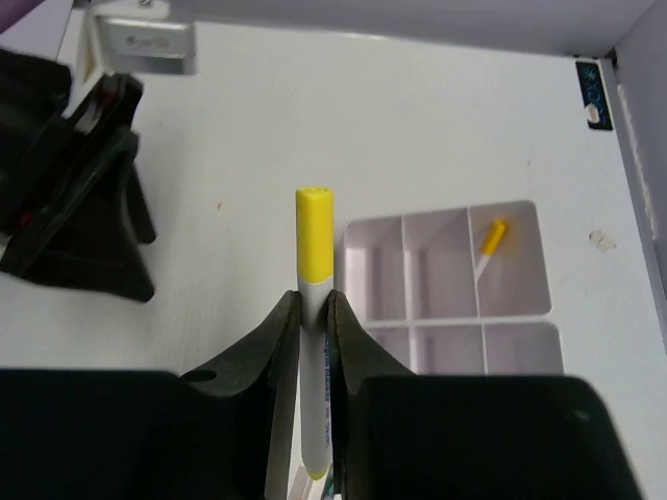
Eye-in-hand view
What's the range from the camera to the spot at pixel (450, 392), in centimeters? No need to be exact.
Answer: Around 3 centimeters.
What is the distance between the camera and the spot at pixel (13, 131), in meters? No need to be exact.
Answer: About 0.20 meters.
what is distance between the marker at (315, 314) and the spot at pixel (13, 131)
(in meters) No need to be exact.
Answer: They're about 0.18 meters apart.
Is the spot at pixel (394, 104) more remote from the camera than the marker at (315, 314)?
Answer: Yep.
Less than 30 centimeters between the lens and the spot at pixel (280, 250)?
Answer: Nope.
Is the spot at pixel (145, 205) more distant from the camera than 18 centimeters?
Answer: Yep.
